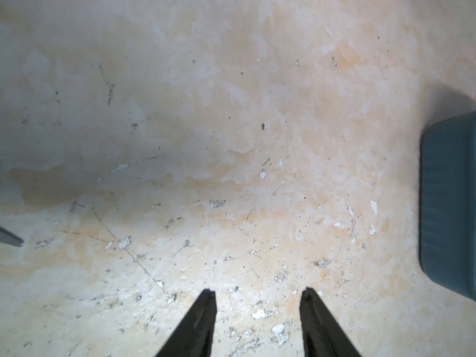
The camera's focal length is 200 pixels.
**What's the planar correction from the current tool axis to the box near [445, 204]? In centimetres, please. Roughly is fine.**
right 23 cm, down 5 cm

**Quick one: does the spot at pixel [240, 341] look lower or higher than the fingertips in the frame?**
lower

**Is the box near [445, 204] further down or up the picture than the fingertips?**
up

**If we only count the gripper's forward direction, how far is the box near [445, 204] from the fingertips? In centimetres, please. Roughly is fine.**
16 cm

